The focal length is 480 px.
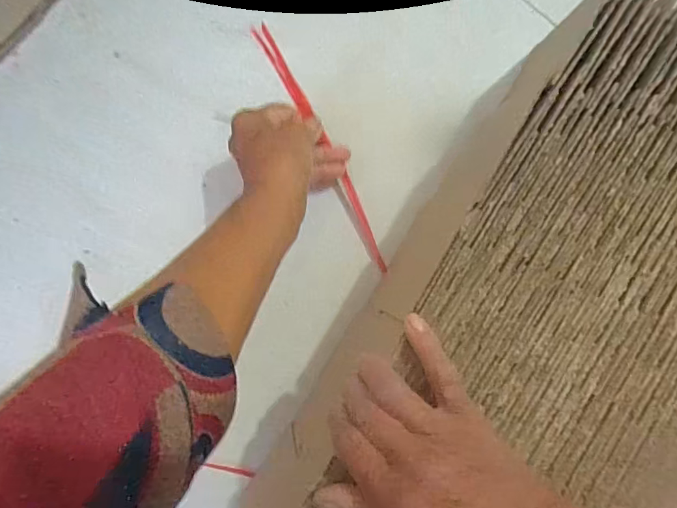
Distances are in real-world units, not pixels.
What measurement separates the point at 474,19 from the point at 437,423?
36.9cm

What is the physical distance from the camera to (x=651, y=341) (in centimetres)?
29.0

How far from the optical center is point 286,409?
1.374 ft

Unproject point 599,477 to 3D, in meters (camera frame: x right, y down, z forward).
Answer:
(0.154, 0.132, 0.285)

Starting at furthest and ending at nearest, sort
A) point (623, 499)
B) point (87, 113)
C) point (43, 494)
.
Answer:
point (87, 113) → point (623, 499) → point (43, 494)

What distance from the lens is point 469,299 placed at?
29.4cm

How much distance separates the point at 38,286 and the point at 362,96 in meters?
0.34

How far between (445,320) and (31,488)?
21.8 cm

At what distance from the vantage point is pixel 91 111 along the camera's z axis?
0.44 m

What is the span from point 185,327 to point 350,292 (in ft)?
0.73

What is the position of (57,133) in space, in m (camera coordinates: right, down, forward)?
(-0.254, -0.108, 0.436)

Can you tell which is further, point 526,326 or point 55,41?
point 55,41

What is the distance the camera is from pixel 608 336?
0.29 m

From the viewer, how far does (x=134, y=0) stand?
45.1 cm

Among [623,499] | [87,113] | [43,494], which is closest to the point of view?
[43,494]

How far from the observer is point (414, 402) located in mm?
262

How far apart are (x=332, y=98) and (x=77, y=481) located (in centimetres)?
38.1

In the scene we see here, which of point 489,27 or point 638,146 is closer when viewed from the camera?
point 638,146

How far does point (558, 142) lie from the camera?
301mm

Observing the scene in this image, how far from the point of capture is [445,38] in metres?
0.45

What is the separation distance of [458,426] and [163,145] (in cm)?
34.6

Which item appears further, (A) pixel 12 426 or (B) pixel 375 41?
(B) pixel 375 41

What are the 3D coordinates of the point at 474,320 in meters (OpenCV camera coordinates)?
(0.082, 0.040, 0.292)
